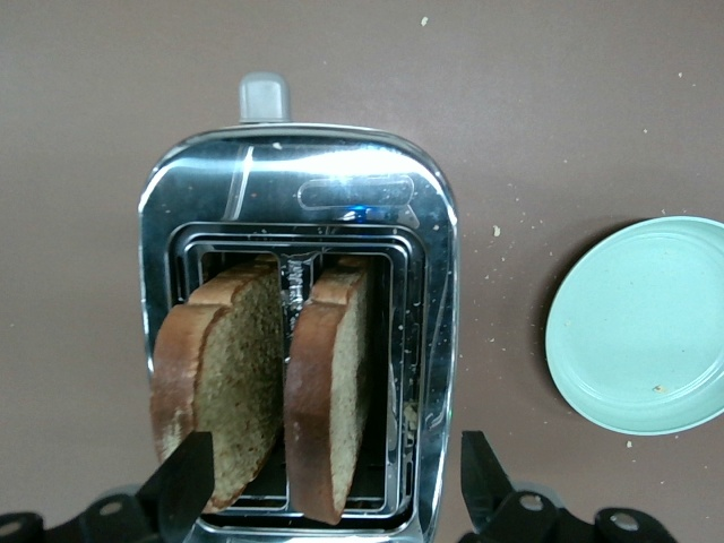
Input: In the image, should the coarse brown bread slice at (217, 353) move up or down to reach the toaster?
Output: up
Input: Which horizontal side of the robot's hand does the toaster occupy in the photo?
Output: left
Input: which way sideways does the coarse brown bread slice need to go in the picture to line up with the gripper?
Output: right
